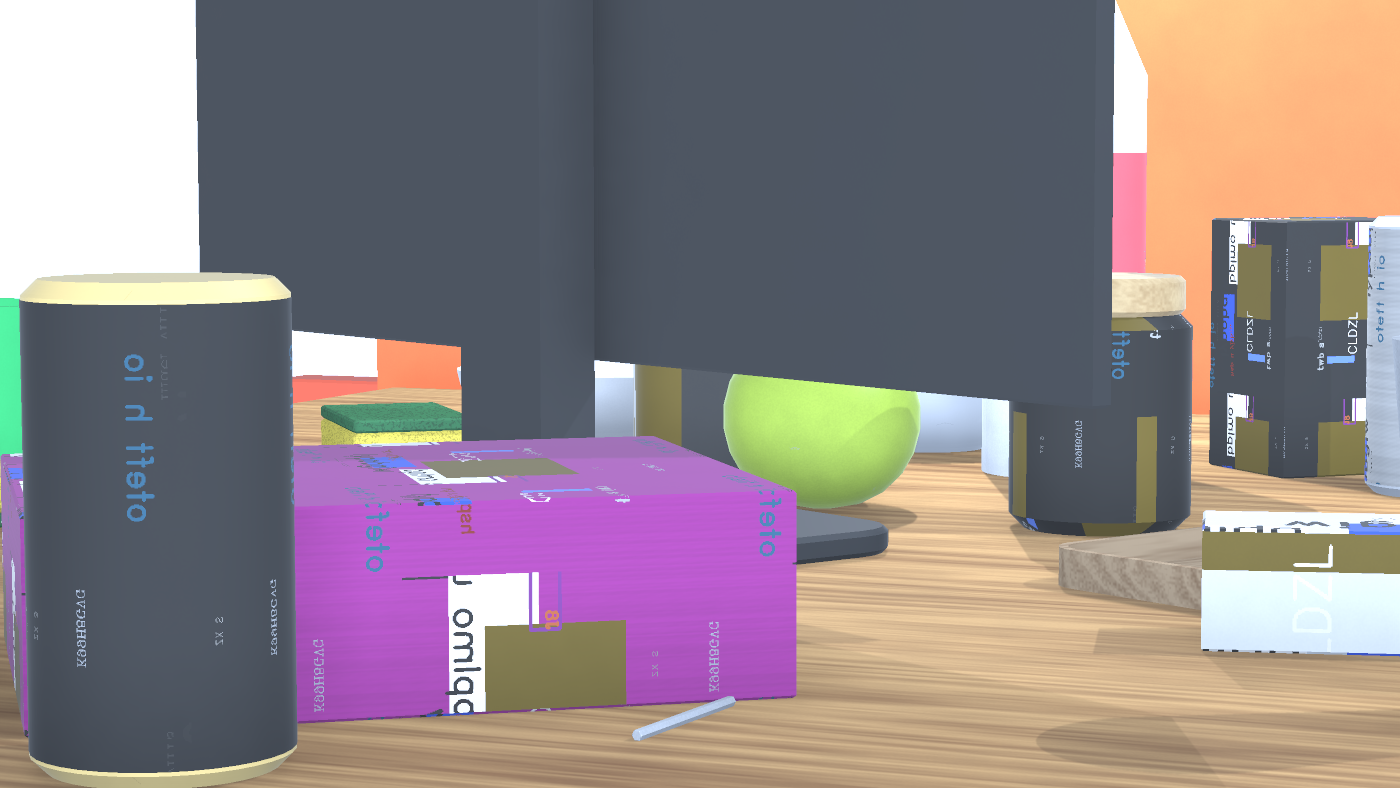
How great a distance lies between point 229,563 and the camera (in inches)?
28.09

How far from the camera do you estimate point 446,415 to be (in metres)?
1.431

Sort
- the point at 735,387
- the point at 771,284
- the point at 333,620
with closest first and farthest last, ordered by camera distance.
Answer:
the point at 333,620, the point at 771,284, the point at 735,387

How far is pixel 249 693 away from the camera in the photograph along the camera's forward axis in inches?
28.34

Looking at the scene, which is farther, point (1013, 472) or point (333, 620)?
point (1013, 472)

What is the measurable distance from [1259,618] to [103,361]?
1.238ft

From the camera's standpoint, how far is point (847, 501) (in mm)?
1248

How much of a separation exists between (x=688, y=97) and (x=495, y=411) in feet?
0.495

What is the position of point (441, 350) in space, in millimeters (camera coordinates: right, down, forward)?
(-164, -28, 1881)

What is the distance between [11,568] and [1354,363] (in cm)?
73.3

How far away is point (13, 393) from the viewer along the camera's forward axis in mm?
1282

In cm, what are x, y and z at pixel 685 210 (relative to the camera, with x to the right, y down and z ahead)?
(-0.5, -6.7, 108.4)

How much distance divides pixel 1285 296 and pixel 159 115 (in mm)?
3814

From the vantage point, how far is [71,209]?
198.73 inches

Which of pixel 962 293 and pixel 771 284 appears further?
pixel 771 284

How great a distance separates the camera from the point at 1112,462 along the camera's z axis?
3.813 feet

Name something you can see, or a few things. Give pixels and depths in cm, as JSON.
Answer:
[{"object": "jar", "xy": [1119, 443], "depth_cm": 116.2}]

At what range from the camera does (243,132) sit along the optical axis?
1344mm
